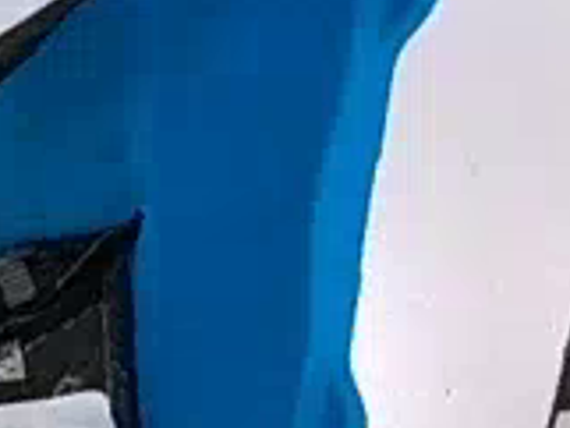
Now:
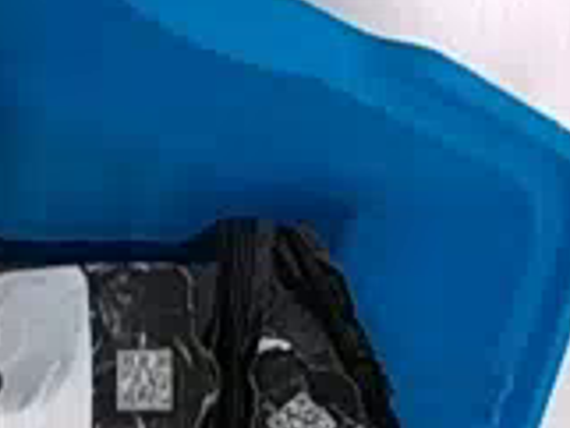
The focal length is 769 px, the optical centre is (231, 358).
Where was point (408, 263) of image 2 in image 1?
out of view
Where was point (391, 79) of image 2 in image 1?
out of view
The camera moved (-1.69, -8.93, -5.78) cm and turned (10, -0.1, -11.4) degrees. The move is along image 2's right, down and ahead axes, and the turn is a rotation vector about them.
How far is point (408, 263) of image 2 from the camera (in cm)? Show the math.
In image 1: out of view, so can't triangulate
Depth: about 23.0 cm
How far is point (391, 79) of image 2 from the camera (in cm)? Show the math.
In image 1: out of view, so can't triangulate
Depth: about 16.7 cm
